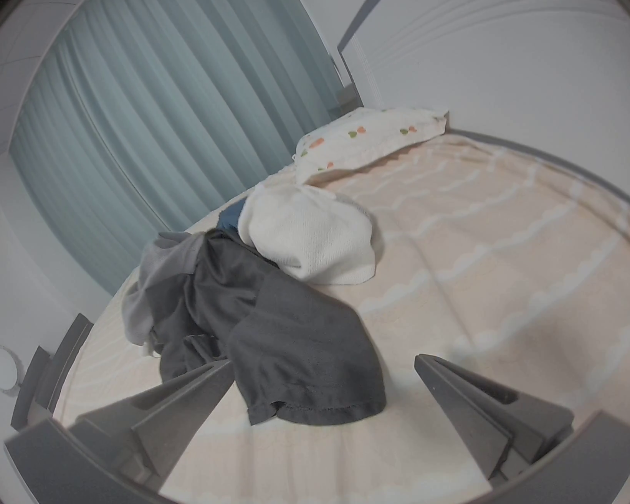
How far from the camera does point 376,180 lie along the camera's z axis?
392mm

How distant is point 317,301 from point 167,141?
1.640 metres

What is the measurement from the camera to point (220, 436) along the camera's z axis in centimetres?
14.1

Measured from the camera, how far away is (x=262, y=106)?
1105mm

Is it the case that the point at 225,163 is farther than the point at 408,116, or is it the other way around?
the point at 225,163

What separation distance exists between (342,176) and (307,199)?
277 mm

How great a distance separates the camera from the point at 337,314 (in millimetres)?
176

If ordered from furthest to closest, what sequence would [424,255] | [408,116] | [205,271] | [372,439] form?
[408,116], [205,271], [424,255], [372,439]

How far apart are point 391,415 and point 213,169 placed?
1.587m

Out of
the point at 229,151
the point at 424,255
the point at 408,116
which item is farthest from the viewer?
the point at 229,151

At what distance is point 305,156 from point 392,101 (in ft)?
1.346

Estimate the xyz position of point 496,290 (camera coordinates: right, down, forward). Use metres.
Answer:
(0.158, 0.031, 0.134)

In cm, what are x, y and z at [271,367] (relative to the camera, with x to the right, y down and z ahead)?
(-3.8, 9.8, 15.2)

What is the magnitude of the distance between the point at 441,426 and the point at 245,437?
16.4cm

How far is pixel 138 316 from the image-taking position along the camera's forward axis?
0.250 metres

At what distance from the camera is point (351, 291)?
217 mm

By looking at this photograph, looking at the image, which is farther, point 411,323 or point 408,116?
point 408,116

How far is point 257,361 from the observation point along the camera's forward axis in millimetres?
164

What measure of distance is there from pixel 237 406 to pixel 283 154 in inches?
55.71

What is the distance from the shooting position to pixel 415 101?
0.458 metres

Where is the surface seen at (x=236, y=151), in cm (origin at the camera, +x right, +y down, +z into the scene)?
(-54.0, -69.6, 124.7)

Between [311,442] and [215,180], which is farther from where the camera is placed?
[215,180]

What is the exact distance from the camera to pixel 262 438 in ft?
0.423
